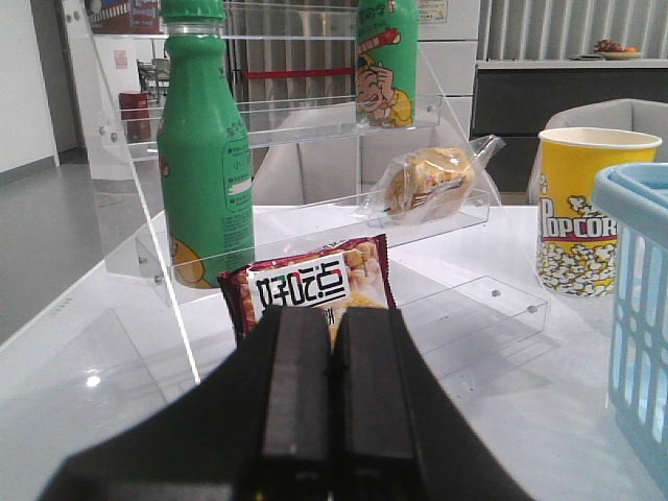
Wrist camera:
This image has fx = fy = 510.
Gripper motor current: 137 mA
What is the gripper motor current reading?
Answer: The gripper motor current is 137 mA.
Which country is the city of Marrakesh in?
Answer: Morocco
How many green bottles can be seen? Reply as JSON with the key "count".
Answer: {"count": 2}
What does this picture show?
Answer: A dark gripper points at a white table with a clear rack, green bottles, a snack bag, a wrapped bread-like item, a popcorn cup and a light blue basket.
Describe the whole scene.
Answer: A white table holds a clear stepped rack with two green bottles, a maroon-edged snack bag and a wrapped bread-like item on or around it. A yellow popcorn cup and a light blue basket are on the right, and the gripper's dark fingers reach in from the bottom. Pale chairs and more furniture are in the background.
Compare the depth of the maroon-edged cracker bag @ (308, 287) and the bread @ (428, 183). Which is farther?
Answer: the bread
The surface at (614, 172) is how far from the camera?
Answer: 35.6 cm
